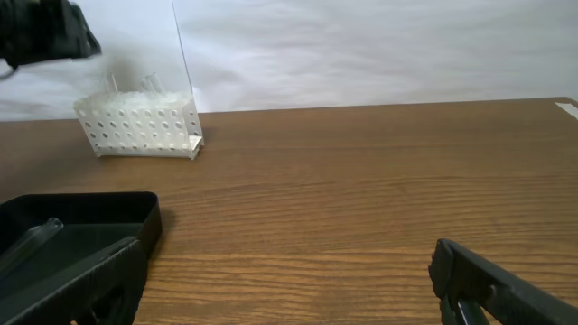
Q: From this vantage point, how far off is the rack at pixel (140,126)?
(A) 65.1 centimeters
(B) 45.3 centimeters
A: (B) 45.3 centimeters
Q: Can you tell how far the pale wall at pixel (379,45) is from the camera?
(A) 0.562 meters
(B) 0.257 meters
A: (A) 0.562 meters
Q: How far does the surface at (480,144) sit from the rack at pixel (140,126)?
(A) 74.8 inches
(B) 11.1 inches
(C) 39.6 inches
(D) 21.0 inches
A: (D) 21.0 inches
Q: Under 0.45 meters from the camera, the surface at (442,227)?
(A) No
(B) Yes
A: (B) Yes
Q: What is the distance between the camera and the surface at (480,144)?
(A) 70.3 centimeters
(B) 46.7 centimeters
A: (B) 46.7 centimeters
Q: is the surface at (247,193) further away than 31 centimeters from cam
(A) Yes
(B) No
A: (A) Yes
